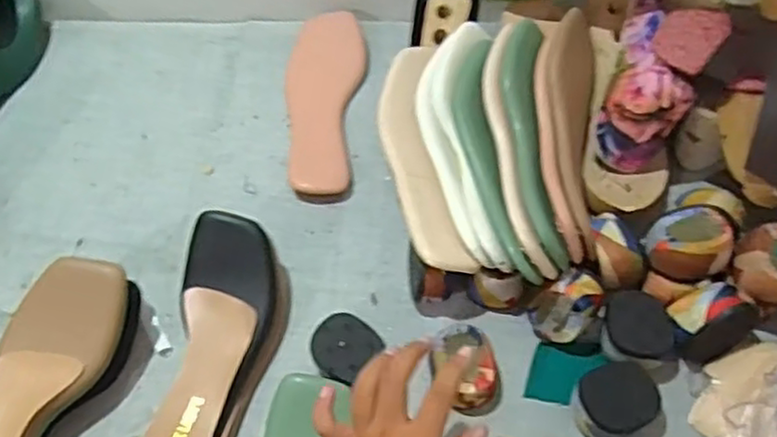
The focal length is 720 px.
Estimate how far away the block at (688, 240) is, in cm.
57.5
